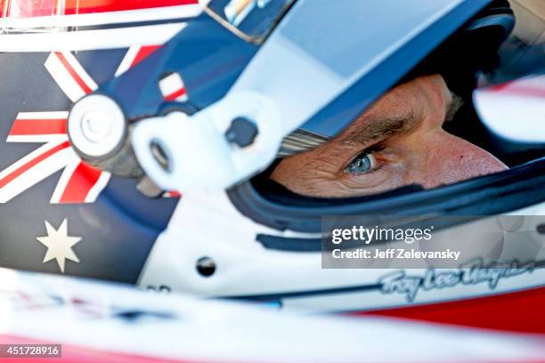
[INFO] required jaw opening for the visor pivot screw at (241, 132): 13 millimetres.
